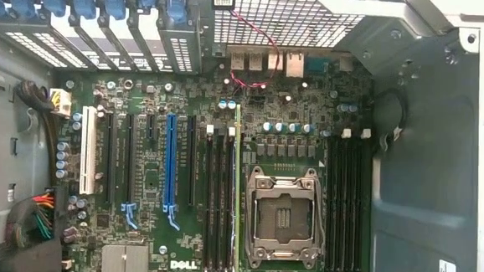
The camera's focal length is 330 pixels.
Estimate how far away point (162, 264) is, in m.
0.332
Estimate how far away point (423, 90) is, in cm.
26.0
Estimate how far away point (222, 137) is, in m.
0.331
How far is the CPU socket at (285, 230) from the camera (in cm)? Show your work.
Actual size ~ 8.3 cm
Edge pixels: (285, 177), (285, 259)
Size in the image = 259 - 177 = 82 px
Depth = focal length * actual size / size in the image = 330 * 8.3 / 82 = 33.4 cm
